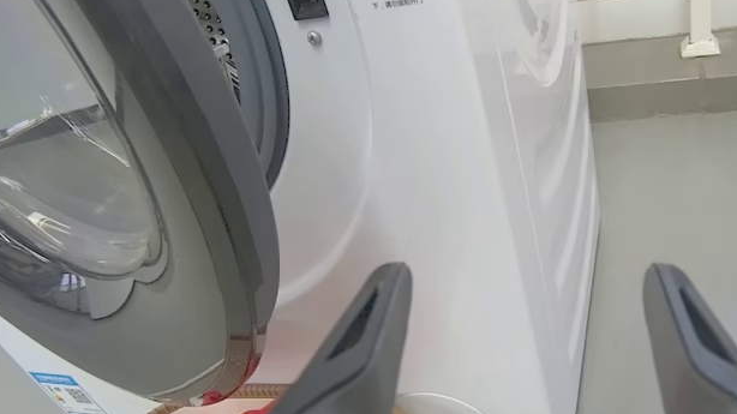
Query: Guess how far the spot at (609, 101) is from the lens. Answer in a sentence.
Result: The spot at (609, 101) is at a depth of 112.2 cm.
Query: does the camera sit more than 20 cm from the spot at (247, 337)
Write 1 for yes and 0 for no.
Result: 1
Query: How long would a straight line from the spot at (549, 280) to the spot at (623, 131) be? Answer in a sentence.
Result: The actual distance between the spot at (549, 280) and the spot at (623, 131) is close to 71.7 cm.
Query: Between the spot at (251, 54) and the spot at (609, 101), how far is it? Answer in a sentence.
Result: The vector from the spot at (609, 101) to the spot at (251, 54) has a length of 90.6 cm.
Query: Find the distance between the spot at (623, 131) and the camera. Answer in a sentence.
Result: In this image, the depth of the spot at (623, 131) is roughly 109.2 cm.
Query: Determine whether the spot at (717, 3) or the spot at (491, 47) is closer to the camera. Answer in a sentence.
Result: Between the spot at (491, 47) and the spot at (717, 3), the nearer to the camera turns out to be the spot at (491, 47).
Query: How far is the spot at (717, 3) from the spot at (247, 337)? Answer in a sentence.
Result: The real-world distance between the spot at (717, 3) and the spot at (247, 337) is approximately 126.3 cm.
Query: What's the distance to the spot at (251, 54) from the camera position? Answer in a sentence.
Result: In this image, the depth of the spot at (251, 54) is roughly 40.7 cm.
